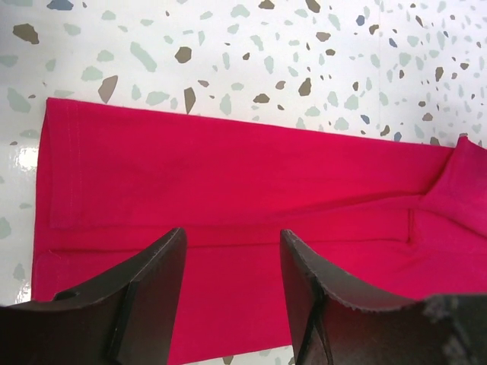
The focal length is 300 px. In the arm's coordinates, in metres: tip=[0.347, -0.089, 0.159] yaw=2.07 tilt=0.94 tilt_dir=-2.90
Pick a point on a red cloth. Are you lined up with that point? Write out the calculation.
Red cloth: at (393, 211)
Spot straight below the gripper: (187, 218)
Offset right in the picture ~ 0.262 m
Offset up in the picture ~ 0.005 m
Picture right, in the arm's axes = (cos(yaw), sin(yaw)) = (cos(2.07), sin(2.07)) = (-0.479, 0.878)
Picture up, in the arm's axes = (-sin(yaw), cos(yaw)) = (-0.878, -0.479)
Move = offset right * picture right + offset up * picture up = 0.262 * (-0.479, 0.878) + 0.005 * (-0.878, -0.479) = (-0.130, 0.228) m
New position = tip + move = (0.347, -0.089) + (-0.130, 0.228) = (0.217, 0.139) m
Length of the move = sqrt((-0.130)**2 + 0.228**2) = 0.262 m
Lined up (within 0.02 m)? 0.262 >= 0.02, so no
